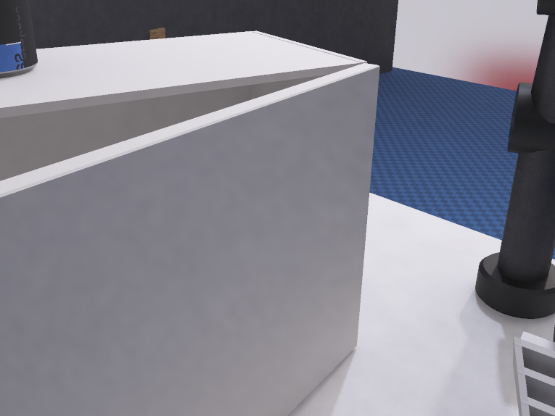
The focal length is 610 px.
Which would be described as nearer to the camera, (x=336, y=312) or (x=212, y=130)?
(x=212, y=130)

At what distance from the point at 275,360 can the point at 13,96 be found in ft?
0.837

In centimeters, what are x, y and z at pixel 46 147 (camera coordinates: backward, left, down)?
(-53.9, 20.4, -5.3)

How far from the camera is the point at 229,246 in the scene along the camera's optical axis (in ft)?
1.210

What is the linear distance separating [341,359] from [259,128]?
279mm

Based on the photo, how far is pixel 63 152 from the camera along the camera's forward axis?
1.799 ft

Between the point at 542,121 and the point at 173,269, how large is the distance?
1.271 feet

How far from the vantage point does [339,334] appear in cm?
53.9

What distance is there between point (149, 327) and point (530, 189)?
16.41 inches

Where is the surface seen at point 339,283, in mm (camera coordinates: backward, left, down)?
(-512, -52, 63)

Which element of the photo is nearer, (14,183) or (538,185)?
(14,183)

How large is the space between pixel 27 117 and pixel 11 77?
0.369 ft

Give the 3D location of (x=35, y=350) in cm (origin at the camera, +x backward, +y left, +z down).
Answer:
(-27.0, 10.7, 6.3)

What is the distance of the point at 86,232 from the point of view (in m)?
0.276

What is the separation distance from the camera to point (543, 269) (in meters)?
0.622

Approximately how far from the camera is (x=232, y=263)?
0.376 meters

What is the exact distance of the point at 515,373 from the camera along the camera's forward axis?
0.737 ft

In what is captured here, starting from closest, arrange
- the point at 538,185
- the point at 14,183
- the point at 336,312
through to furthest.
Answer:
the point at 14,183
the point at 336,312
the point at 538,185

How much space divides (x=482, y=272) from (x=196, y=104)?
1.139 feet

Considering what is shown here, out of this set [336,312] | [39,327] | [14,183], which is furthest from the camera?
[336,312]

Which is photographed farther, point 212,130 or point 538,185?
point 538,185

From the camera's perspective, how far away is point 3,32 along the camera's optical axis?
0.399 m

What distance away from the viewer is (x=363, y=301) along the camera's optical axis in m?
0.654
